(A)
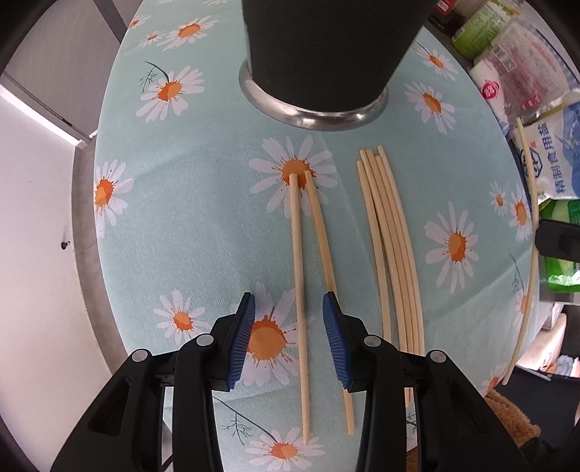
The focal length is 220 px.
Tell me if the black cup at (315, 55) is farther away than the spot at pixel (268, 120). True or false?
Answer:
False.
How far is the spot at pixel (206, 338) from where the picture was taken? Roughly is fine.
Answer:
It's roughly 8 cm from the lens.
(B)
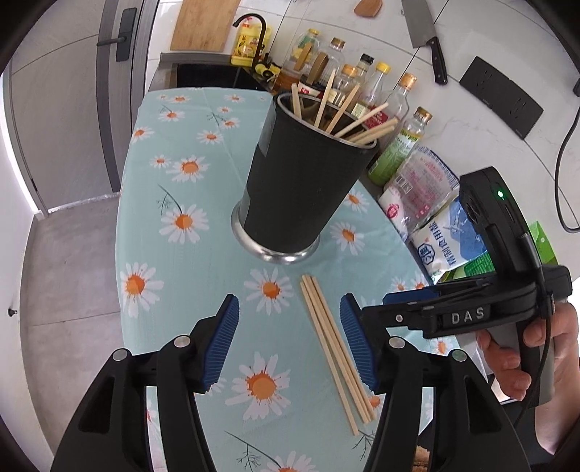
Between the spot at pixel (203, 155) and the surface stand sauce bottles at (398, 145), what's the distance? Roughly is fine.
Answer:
Best guess: 37 cm.
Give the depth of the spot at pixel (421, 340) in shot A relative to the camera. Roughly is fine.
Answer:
Around 13 cm.
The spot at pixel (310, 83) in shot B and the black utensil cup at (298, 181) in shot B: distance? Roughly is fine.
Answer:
47 cm or so.
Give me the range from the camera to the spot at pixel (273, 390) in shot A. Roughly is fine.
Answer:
Looks like 12 cm.
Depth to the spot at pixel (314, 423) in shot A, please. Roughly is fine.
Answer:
It's about 12 cm away.
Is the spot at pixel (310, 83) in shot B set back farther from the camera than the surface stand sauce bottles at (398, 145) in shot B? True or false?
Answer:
True.
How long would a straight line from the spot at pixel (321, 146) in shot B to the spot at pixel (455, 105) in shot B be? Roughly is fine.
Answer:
~40 cm
